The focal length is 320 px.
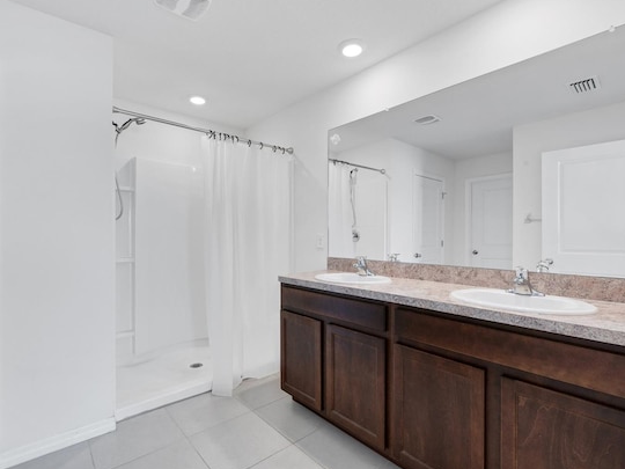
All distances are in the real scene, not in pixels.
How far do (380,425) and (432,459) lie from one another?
28cm

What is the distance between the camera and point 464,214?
6.56 ft

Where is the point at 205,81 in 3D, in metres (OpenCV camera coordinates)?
(-0.85, -1.20, 2.53)

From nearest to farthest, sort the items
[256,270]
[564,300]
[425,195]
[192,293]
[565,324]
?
[565,324] → [564,300] → [425,195] → [256,270] → [192,293]

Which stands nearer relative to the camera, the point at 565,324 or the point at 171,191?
the point at 565,324

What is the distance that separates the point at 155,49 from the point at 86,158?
0.86 metres

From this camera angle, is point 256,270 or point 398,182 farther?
point 256,270

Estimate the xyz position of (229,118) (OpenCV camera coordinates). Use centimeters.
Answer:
(-86, -119, 333)

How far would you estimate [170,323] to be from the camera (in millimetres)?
3101

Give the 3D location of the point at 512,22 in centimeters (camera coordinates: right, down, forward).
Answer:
(100, -107, 170)

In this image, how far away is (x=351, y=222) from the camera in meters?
2.56

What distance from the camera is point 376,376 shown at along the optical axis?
167cm

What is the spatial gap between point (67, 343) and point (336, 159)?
216 centimetres

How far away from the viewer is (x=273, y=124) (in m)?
3.22

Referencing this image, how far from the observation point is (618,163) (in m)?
1.48

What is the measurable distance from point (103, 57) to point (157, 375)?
2344 mm

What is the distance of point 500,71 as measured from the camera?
1757mm

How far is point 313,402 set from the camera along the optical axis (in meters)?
2.03

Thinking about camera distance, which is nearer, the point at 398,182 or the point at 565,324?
the point at 565,324

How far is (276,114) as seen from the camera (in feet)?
10.5

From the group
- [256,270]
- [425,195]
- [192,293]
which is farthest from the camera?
[192,293]

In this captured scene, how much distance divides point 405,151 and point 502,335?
1.39m

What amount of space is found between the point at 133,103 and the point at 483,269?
3.10 metres
